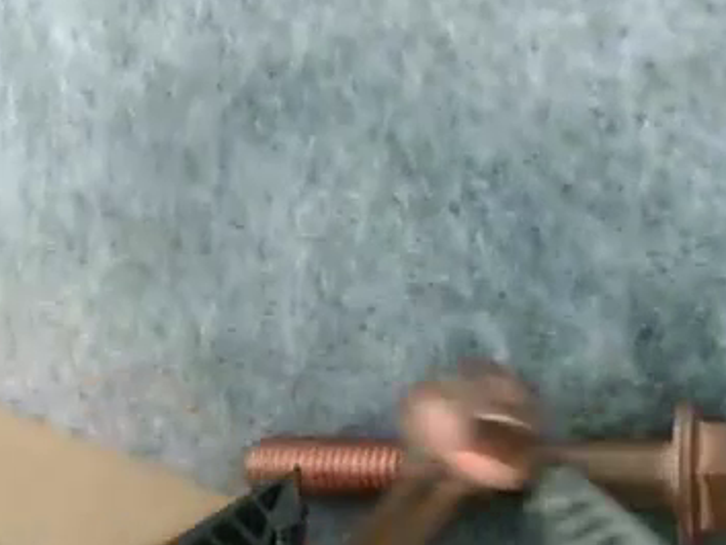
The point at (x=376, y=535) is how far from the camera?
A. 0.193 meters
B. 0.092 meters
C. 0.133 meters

C.

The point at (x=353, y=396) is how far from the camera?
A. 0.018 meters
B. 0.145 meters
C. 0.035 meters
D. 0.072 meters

B.

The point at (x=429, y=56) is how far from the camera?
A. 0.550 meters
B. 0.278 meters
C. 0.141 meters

C.

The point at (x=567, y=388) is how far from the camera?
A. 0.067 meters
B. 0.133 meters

B.

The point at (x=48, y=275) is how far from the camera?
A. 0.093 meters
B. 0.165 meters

B.

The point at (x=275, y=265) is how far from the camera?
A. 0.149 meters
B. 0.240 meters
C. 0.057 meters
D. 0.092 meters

A.

